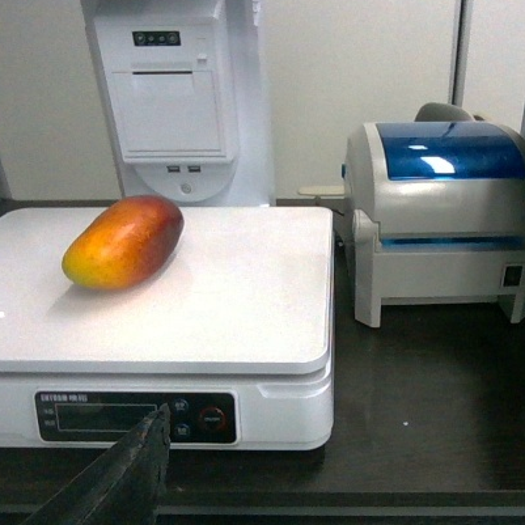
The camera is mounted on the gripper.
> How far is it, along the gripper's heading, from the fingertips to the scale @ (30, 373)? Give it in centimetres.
19.1 cm
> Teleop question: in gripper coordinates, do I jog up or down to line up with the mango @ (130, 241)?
down
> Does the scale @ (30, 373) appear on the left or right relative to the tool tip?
left
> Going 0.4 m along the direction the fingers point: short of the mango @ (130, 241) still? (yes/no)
no
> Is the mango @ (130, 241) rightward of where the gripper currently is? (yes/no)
no
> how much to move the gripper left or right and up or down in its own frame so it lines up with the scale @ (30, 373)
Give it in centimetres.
left 20.5 cm, down 13.7 cm
